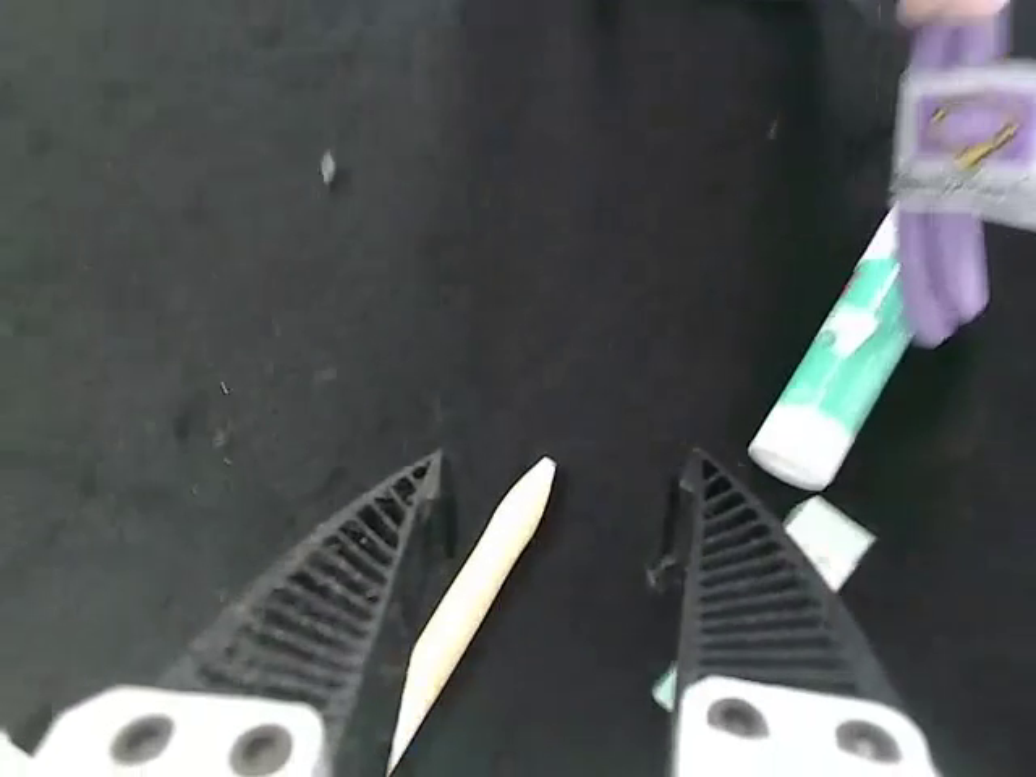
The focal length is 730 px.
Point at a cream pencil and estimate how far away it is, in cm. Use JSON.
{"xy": [471, 601], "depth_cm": 18.5}
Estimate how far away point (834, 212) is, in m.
0.21
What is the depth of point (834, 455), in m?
0.17
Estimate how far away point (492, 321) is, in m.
0.22
